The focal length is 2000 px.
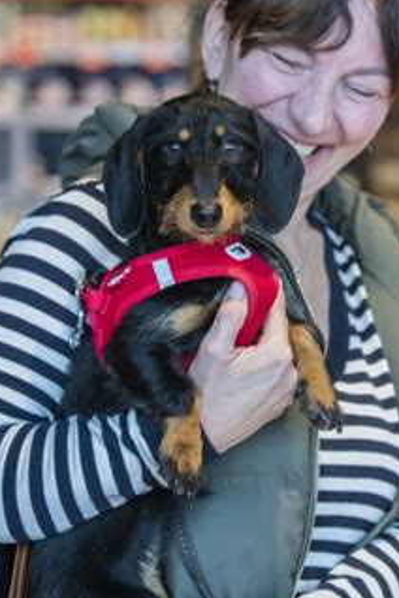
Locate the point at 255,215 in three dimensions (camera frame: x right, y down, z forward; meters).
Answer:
(0.05, -0.07, 1.79)

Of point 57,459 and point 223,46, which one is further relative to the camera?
point 223,46

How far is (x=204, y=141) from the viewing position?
1761 mm

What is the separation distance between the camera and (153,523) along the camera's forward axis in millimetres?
1634

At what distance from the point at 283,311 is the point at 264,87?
0.76 feet

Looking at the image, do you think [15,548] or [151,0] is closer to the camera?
[15,548]

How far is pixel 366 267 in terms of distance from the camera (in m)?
1.93

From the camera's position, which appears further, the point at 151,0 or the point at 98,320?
the point at 151,0

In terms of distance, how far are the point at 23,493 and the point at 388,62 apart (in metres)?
0.53

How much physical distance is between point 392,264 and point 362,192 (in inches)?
5.5

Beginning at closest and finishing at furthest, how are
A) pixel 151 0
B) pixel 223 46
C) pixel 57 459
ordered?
pixel 57 459 < pixel 223 46 < pixel 151 0

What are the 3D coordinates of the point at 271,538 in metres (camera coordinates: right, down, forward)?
(0.06, 0.20, 1.64)

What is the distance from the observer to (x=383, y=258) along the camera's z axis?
1.93 m

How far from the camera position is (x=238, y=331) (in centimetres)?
163

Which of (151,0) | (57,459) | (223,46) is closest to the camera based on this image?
(57,459)

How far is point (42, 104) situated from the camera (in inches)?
375

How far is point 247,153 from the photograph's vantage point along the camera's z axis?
176 cm

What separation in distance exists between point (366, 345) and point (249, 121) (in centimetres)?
24

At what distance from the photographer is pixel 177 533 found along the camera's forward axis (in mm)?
1630

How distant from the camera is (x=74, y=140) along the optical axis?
1.86m

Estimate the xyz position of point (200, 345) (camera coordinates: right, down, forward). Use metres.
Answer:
(0.00, 0.04, 1.66)

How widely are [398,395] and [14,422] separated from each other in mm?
397

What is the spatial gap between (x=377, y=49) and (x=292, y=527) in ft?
1.44
